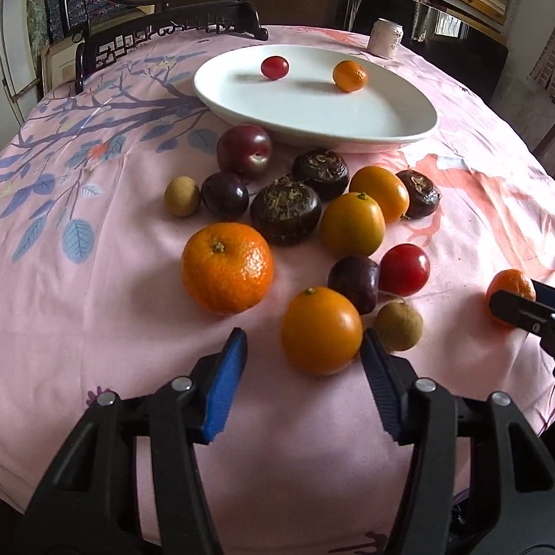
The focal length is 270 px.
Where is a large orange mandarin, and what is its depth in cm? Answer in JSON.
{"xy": [379, 183], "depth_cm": 15.2}
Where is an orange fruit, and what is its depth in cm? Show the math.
Pixel: (226, 260)
Opposite edges: (180, 268), (273, 268)
Size in the image = 273 − 180 = 93 px
Real size ≈ 4.2 cm
Depth = focal length × real size / size in the image = 270 × 4.2 / 93 = 12.2 cm
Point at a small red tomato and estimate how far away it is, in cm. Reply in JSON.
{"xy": [405, 266], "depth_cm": 13.2}
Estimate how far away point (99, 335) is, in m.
0.11
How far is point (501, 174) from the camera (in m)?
0.24
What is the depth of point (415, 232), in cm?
17.6
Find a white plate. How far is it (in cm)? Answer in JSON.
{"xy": [301, 108], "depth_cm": 22.9}
